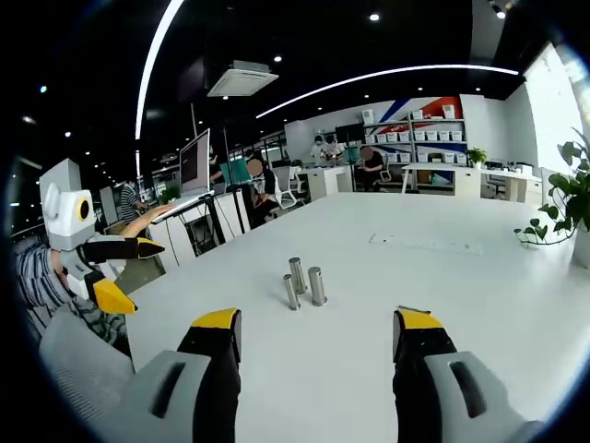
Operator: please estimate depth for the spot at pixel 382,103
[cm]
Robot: 456.5 cm.
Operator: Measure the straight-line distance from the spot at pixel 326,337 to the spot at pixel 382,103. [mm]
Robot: Best guess: 6100 mm.
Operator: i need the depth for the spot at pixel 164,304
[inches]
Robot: Somewhere near 12.5 in.
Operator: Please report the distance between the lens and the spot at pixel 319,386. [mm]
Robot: Close to 160 mm.
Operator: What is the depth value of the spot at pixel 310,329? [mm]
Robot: It's about 250 mm away.
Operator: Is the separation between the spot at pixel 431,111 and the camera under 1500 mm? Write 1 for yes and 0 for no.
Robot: 0
